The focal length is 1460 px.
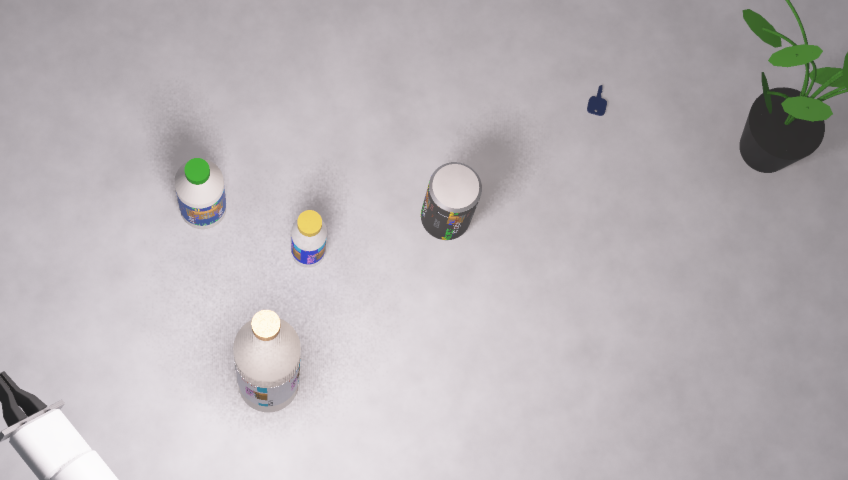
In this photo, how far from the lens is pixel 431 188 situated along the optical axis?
179.8 centimetres

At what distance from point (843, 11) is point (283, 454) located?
39.27 inches

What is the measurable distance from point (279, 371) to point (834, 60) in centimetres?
92.6

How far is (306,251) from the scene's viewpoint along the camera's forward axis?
1.811 metres

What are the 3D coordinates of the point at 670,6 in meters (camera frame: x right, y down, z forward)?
(0.344, -0.325, 2.040)

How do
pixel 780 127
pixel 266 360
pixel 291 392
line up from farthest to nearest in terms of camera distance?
pixel 780 127 > pixel 291 392 > pixel 266 360

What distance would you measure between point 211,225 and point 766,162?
72.9 cm

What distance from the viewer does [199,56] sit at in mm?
1952

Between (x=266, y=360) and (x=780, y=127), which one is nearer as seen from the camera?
(x=266, y=360)

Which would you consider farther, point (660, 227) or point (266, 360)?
point (660, 227)

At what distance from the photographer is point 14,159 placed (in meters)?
1.886

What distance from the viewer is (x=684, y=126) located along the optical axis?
6.519 feet

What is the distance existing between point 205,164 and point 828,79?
75.8cm

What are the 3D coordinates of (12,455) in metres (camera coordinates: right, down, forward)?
(-0.499, 0.261, 1.774)

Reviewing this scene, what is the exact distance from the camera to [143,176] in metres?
1.895

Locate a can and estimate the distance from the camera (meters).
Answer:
(450,200), 1.794 meters

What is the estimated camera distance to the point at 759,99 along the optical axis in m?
1.908

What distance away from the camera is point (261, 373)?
1630 mm
